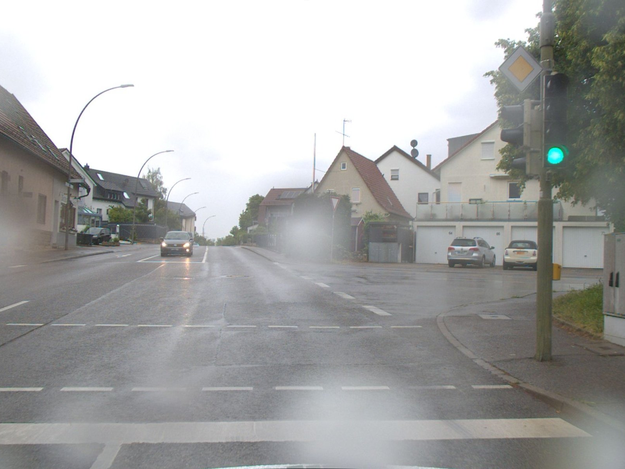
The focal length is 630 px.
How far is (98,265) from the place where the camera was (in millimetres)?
25808

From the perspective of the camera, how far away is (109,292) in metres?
15.6

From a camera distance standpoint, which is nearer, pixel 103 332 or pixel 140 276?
pixel 103 332

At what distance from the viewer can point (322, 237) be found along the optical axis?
105ft

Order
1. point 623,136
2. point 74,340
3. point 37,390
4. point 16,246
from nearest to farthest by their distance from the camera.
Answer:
point 37,390
point 74,340
point 623,136
point 16,246

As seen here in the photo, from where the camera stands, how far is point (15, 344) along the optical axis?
838cm

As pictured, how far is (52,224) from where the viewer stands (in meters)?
38.4

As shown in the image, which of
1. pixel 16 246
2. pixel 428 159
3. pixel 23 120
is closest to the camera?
pixel 16 246

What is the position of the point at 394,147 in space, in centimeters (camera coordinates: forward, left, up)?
(7273, -940, 960)

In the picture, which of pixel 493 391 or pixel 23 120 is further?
pixel 23 120

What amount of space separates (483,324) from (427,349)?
2514mm

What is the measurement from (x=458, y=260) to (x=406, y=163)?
4120 centimetres

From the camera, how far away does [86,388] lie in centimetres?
622

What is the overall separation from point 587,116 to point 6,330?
11.1 meters

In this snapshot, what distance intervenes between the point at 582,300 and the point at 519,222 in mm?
26359

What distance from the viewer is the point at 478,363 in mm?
7703

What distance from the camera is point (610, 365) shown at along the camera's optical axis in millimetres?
7297

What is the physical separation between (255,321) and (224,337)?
6.01 feet

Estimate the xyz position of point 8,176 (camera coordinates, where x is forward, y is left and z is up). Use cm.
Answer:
(3012, 1464, 267)

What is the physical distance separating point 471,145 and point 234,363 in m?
38.7

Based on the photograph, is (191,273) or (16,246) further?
(16,246)

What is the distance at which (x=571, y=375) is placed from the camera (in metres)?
6.82

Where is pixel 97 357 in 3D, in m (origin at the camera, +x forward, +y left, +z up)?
(7.71, 2.63, -1.44)
